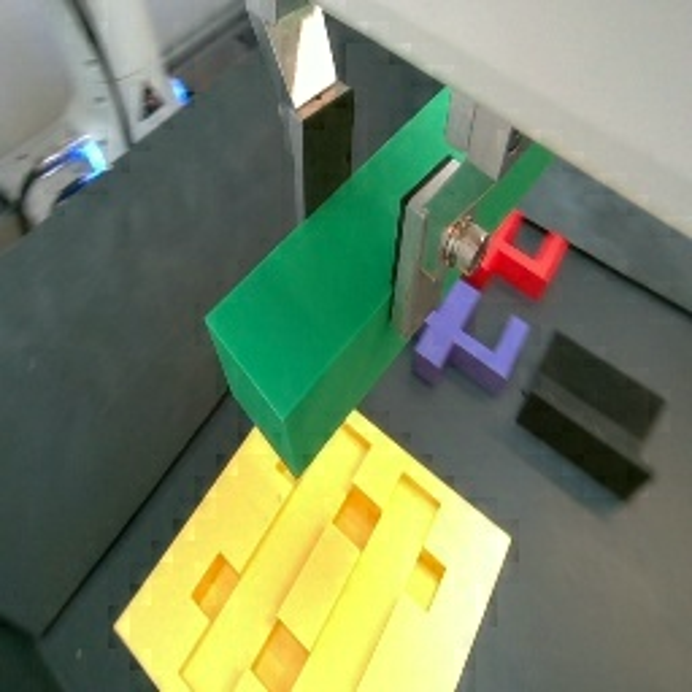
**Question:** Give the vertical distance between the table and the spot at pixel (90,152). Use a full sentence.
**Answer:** Relative to the table, the height of the spot at pixel (90,152) is 6.4 centimeters.

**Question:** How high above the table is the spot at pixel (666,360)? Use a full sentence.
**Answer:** Measured up from the table, the spot at pixel (666,360) is at 0.0 centimeters.

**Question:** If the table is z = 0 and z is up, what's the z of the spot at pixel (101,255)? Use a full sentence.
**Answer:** Relative to the table, the height of the spot at pixel (101,255) is 13.0 centimeters.

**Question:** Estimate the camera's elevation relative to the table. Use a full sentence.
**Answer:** The lens's height over the table is 41.1 centimeters.

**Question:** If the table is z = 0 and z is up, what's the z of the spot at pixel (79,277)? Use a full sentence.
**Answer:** The spot at pixel (79,277) is 12.9 centimeters above the table.

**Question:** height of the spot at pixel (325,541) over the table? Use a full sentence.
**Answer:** Measured up from the table, the spot at pixel (325,541) is at 5.2 centimeters.

